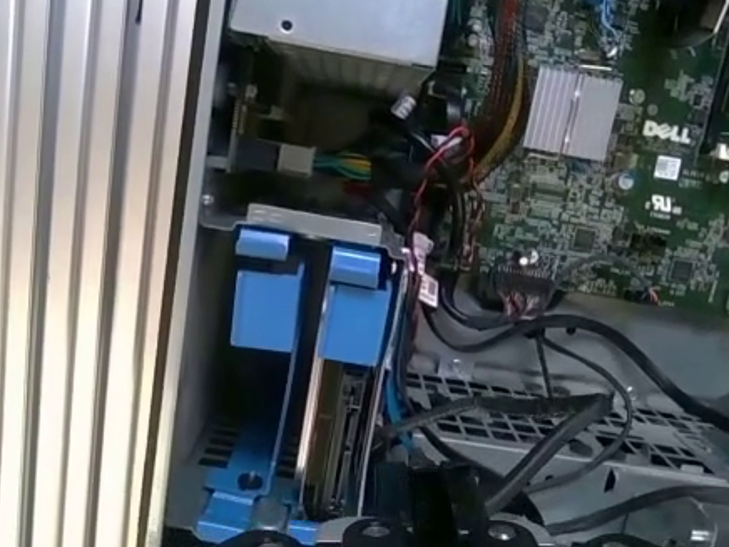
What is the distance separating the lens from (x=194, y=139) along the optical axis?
197 mm

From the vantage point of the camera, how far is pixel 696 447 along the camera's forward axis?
0.329 m

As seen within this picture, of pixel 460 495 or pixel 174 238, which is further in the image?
pixel 174 238

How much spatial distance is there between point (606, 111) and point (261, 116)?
7.45 inches

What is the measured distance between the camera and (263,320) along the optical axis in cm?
22.1

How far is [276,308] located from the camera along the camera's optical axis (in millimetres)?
221

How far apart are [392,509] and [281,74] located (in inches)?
6.81

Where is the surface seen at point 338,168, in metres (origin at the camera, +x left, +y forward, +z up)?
(0.011, 0.280, 0.044)

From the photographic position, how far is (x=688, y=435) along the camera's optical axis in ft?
1.124

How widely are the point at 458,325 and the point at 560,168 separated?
0.333 feet

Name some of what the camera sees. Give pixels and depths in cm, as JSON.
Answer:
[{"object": "disk", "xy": [335, 412], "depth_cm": 23.3}]

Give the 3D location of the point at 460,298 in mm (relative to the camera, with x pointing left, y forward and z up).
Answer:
(-53, 368, -14)

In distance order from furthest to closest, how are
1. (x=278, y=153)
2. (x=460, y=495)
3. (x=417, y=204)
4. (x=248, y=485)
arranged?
(x=417, y=204)
(x=248, y=485)
(x=278, y=153)
(x=460, y=495)

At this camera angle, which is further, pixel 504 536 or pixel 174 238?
pixel 174 238

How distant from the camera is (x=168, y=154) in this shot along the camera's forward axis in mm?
364

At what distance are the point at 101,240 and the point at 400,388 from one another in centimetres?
19.5

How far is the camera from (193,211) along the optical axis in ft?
0.663

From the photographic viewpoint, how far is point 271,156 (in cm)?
23.2
